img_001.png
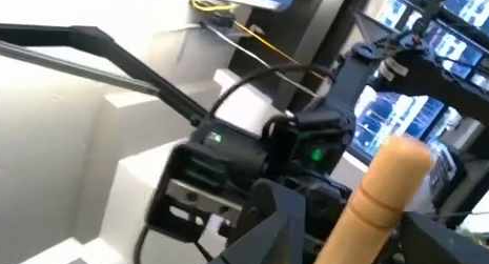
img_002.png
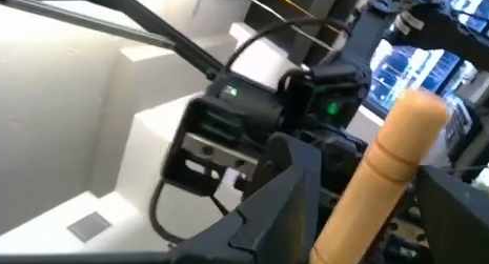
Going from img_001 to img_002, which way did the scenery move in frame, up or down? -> up
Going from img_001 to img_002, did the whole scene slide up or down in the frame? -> up
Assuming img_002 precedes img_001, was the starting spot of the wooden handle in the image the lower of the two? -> no
